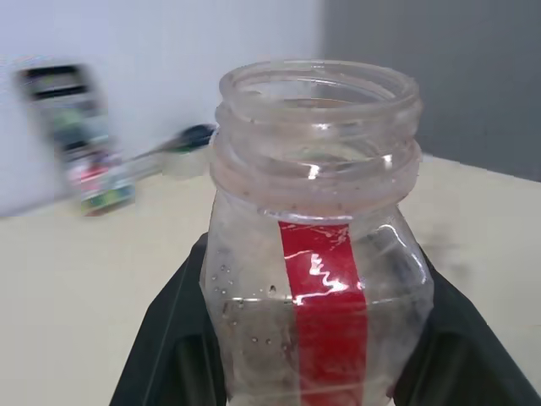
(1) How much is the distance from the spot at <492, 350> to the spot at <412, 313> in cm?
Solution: 1.5
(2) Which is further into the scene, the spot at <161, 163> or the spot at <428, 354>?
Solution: spot at <161, 163>
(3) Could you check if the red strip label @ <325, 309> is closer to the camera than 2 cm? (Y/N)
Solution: N
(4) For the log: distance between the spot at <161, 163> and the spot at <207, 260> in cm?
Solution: 53.9
